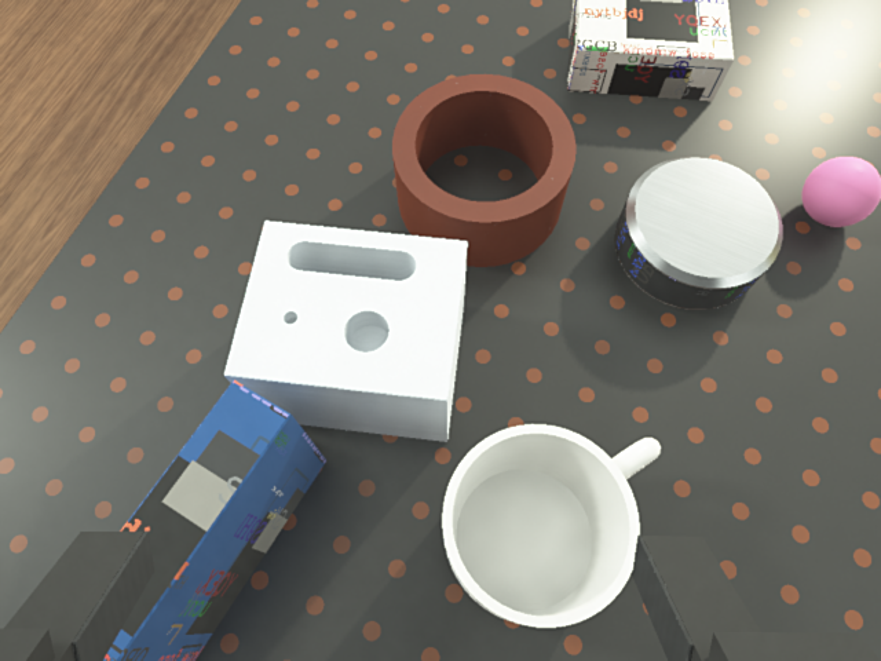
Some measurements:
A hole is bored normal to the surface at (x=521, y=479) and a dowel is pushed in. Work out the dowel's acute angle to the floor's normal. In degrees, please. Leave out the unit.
0
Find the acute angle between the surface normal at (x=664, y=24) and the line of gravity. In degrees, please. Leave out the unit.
0
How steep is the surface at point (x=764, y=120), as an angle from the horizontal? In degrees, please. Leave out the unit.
0
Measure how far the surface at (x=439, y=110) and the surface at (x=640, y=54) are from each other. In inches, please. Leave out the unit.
5.2
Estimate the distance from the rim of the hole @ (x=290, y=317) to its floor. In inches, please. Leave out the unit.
0.3
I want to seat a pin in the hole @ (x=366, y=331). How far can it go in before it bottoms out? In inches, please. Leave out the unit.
0.7
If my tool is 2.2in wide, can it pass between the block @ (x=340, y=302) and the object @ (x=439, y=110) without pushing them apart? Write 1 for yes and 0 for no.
0
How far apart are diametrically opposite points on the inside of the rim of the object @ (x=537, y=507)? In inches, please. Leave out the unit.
2.8
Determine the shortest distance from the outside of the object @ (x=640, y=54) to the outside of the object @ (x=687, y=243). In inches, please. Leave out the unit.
2.8
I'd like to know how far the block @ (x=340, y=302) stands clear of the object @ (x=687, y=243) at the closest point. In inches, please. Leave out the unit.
3.7
